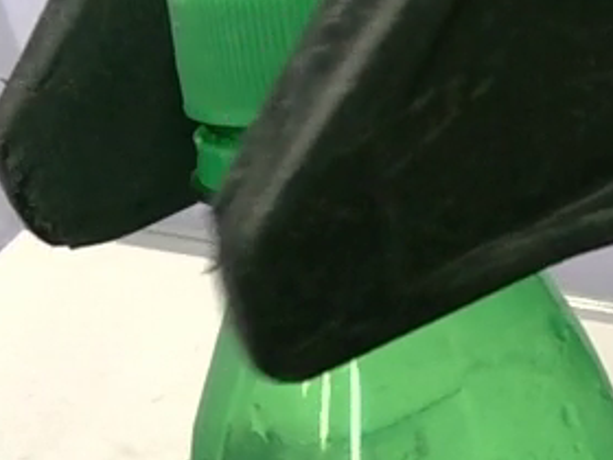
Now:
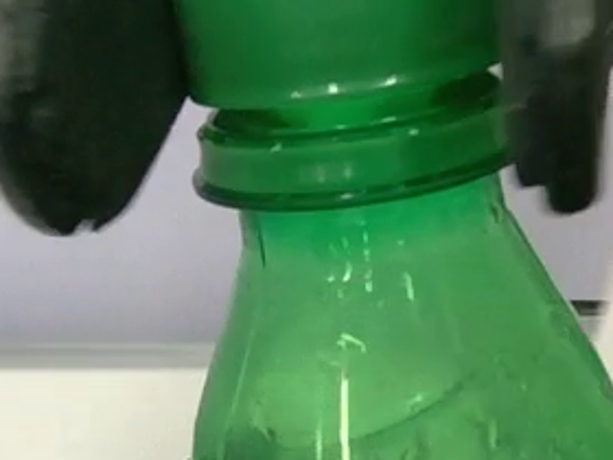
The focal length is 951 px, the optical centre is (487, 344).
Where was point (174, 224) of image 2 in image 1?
hidden
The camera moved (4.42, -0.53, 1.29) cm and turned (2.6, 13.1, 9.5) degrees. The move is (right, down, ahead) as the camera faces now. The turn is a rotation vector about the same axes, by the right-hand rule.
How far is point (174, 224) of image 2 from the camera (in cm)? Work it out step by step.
Match in image 1: hidden, so can't triangulate
Estimated depth ~ 81.5 cm
